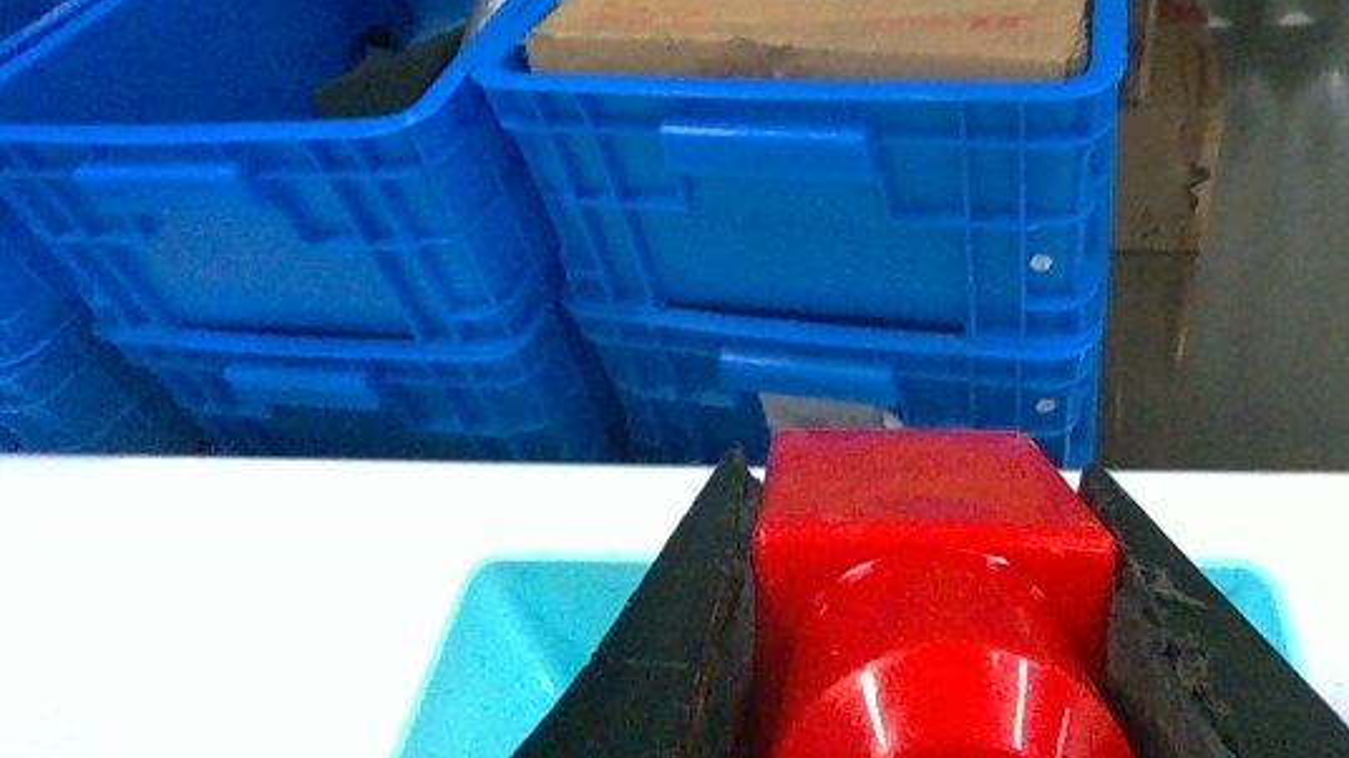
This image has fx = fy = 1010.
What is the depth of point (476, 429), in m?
0.641
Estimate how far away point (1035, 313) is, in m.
0.524
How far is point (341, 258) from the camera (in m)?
0.557
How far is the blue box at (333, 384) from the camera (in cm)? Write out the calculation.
Physical size ≈ 29.5 cm
Edge pixels: (164, 384), (600, 384)
Size in pixels = 600 - 164 = 436 px
Depth = focal length × physical size / size in pixels = 1010 × 29.5 / 436 = 68.3 cm
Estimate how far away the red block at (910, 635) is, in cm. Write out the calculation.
Physical size ≈ 2.9 cm
Edge pixels: (758, 635), (1103, 635)
Size in pixels = 1103 - 758 = 345 px
Depth = focal length × physical size / size in pixels = 1010 × 2.9 / 345 = 8.5 cm
